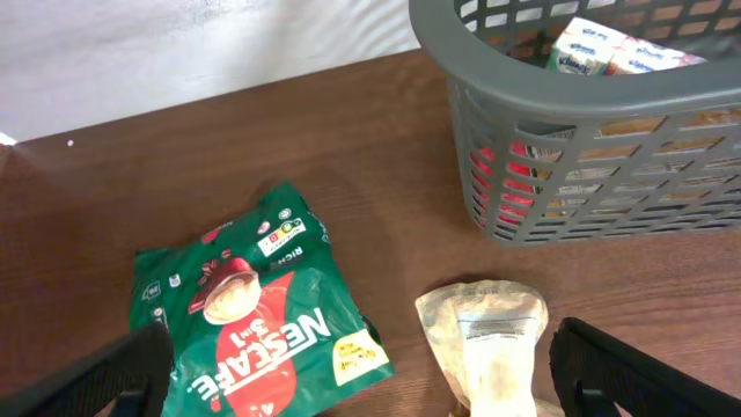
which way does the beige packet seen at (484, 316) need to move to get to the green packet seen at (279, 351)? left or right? left
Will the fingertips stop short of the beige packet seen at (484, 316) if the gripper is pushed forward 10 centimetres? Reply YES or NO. YES
